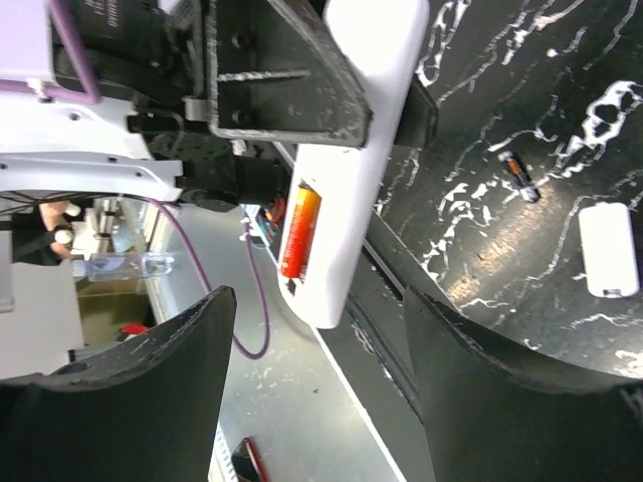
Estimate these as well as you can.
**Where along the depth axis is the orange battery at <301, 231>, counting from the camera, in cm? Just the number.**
16.7

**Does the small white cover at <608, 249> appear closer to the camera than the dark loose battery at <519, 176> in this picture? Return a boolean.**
true

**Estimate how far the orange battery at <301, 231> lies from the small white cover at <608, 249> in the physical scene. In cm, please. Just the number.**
21.6

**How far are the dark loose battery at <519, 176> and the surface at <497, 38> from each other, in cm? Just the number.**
11.7

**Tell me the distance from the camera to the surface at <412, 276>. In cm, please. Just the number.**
38.4

